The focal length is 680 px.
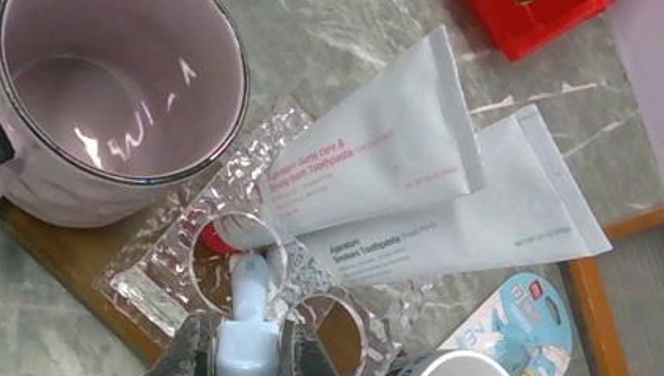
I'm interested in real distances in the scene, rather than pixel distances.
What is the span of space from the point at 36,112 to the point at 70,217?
2.09 inches

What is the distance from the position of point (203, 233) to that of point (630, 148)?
46.2cm

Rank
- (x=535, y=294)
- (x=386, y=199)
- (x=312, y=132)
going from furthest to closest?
(x=535, y=294)
(x=312, y=132)
(x=386, y=199)

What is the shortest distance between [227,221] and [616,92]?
463mm

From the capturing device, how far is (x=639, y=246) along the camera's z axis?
56.8 centimetres

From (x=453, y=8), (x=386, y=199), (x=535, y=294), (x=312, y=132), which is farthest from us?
(x=453, y=8)

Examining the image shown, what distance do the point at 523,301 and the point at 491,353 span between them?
2.00 inches

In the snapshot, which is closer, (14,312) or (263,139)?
(263,139)

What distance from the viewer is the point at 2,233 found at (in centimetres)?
29.7

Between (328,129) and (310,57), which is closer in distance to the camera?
(328,129)

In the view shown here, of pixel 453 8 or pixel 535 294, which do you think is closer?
pixel 535 294

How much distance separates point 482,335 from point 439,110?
0.273m

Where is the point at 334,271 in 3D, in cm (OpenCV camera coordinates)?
(0.0, 3.3, 27.1)

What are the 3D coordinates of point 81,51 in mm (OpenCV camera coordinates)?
(-109, -59, 295)

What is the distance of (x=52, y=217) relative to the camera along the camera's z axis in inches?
10.54

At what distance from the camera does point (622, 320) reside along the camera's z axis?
53.4cm

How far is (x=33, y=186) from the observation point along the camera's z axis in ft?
0.773

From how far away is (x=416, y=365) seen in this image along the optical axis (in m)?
0.272

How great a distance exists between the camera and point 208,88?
0.268m

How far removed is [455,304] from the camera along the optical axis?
17.36 inches

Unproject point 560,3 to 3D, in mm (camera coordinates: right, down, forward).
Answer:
(164, -131, 520)

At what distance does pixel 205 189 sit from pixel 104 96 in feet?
0.300

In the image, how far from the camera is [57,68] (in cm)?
29.3
